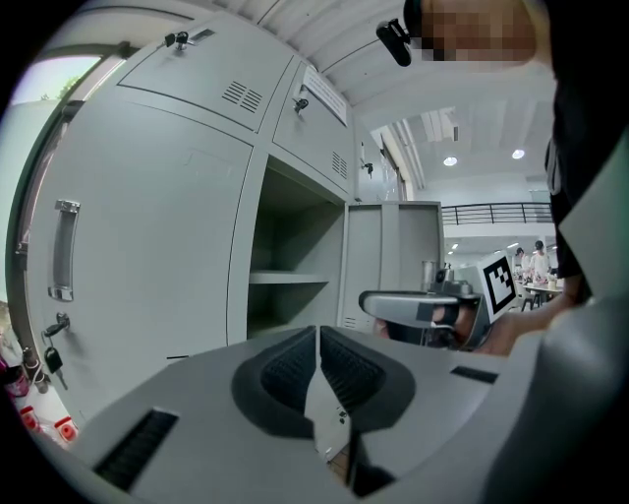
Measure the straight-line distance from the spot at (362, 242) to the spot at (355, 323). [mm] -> 223 millimeters.
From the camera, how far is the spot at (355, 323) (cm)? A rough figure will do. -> 38 centimeters.
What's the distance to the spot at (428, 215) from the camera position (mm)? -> 327 millimeters.
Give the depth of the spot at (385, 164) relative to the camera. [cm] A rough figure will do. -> 83 centimeters.
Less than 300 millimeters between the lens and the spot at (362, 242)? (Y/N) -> N.
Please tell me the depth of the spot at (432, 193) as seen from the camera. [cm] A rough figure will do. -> 499 centimeters.
